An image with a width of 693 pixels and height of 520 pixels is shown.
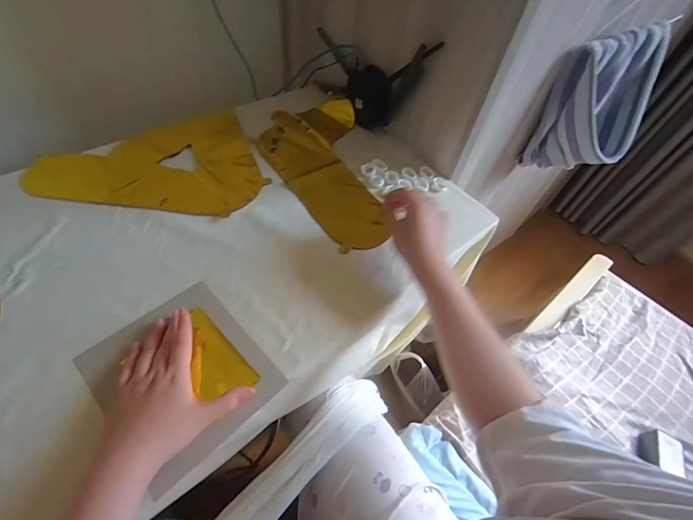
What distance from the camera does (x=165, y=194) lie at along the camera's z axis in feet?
1.830

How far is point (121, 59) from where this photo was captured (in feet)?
3.572

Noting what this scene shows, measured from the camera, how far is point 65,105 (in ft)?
3.128

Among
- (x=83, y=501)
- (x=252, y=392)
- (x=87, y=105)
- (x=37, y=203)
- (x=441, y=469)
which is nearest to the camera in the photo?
(x=83, y=501)

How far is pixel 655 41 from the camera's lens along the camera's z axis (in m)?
0.651

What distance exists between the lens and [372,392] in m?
0.636

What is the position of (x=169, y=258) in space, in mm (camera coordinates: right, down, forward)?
(-256, -2, 474)

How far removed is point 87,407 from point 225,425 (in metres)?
0.150

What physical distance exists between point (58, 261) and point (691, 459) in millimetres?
1247

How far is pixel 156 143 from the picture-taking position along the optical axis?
638 millimetres

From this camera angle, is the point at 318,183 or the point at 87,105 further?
the point at 87,105

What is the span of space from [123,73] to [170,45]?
0.185 metres

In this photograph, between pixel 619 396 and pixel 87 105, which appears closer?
pixel 619 396

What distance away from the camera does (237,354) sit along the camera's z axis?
0.405 metres

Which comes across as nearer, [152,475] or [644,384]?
[152,475]

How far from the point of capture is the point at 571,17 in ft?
1.779

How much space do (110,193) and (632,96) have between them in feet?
3.511

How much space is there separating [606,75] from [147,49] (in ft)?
4.412

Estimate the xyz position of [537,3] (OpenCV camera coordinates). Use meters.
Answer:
(0.253, -0.339, 0.435)

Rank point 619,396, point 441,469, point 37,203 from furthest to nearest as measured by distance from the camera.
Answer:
point 619,396
point 441,469
point 37,203

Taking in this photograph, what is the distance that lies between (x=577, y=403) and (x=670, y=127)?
1.217m

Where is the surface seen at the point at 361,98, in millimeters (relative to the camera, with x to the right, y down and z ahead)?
(33, -350, 714)

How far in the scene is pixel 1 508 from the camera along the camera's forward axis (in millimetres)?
301
